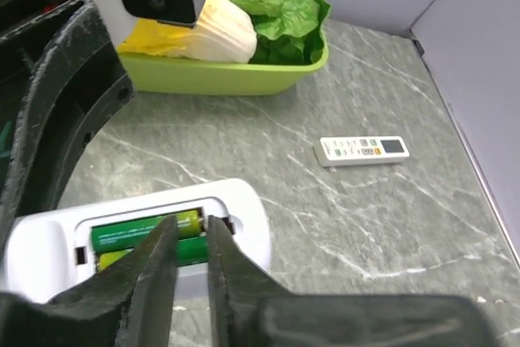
What distance separates the green battery at (118, 236) from the camera (mm)? Answer: about 160 mm
What distance separates the remote at (335, 150) from the camera (mm)? Answer: about 528 mm
For my lab report, what is the width of the remote at (335, 150) (mm)? Answer: about 39 mm
Not the pixel distance, the real one: how far is the remote at (335, 150) from the green battery at (118, 236) (mm)? Answer: about 427 mm
